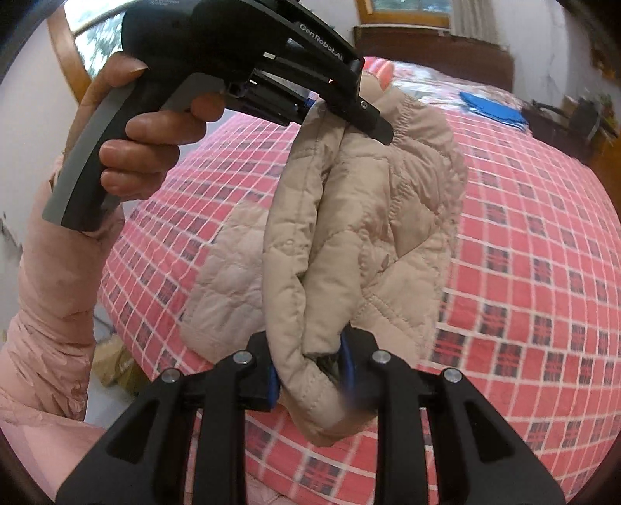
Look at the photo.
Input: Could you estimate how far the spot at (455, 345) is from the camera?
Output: 23 centimeters
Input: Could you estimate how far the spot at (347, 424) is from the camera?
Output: 9 centimeters
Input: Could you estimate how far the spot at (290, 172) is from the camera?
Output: 12 centimeters
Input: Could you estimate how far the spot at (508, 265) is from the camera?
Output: 26 centimeters
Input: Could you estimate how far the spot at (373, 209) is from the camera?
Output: 12 centimeters
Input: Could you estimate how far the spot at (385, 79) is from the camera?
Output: 119 centimeters
